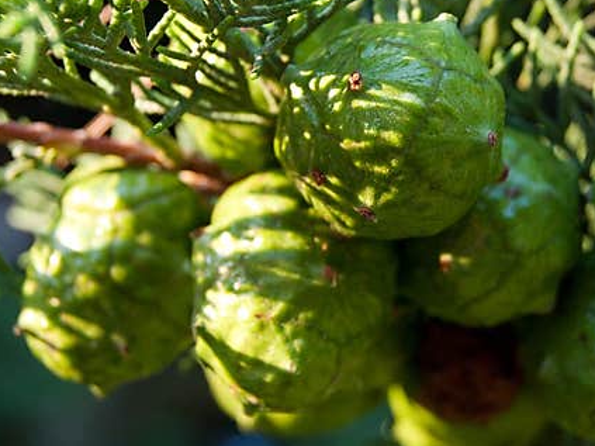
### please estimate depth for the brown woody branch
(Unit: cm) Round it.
21 cm, roughly.

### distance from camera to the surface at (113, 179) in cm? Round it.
The camera is 21 cm from the surface at (113, 179).

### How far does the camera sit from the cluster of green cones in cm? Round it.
Depth: 21 cm.

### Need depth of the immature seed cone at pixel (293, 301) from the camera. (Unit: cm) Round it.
Looks like 20 cm.

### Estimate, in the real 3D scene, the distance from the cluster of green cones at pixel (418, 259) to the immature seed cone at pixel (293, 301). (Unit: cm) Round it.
That's roughly 2 cm.

